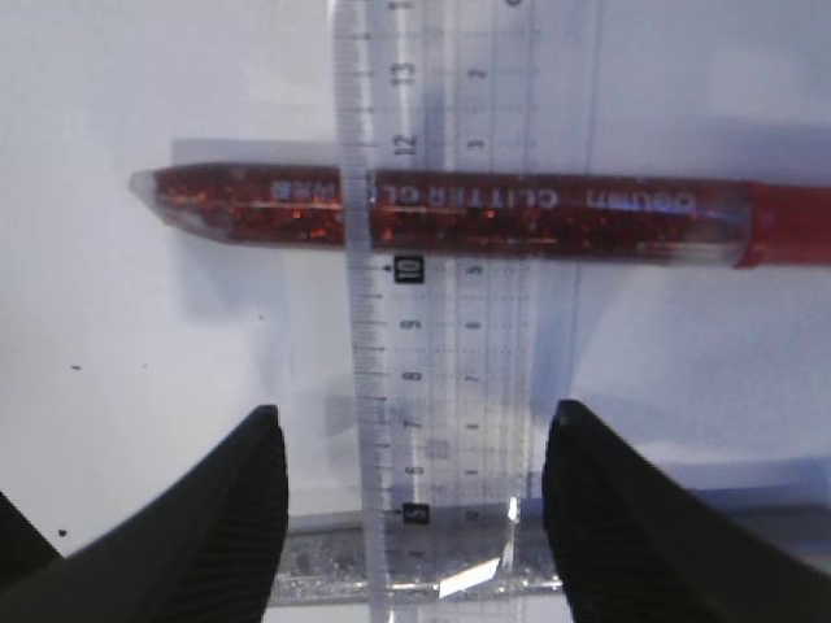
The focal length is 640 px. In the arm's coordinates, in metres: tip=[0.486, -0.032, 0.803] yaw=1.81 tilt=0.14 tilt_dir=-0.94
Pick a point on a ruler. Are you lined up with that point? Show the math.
Ruler: pixel (435, 326)
Spot straight below the gripper: (412, 415)
Error right in the picture ≈ 0.004 m
Error up in the picture ≈ 0.017 m
Picture right, in the arm's axes = (cos(yaw), sin(yaw)) = (cos(1.81), sin(1.81)) = (-0.237, 0.972)
Picture up, in the arm's axes = (-sin(yaw), cos(yaw)) = (-0.972, -0.237)
Move = error right * picture right + error up * picture up = 0.004 * (-0.237, 0.972) + 0.017 * (-0.972, -0.237) = (-0.017, 0.000) m
Goal = tip + move = (0.486, -0.032) + (-0.017, 0.000) = (0.469, -0.032) m
Length of the move = sqrt((-0.017)^2 + 0.000^2) = 0.017 m
Lined up (within 0.02 m)? 0.017 < 0.02, so yes
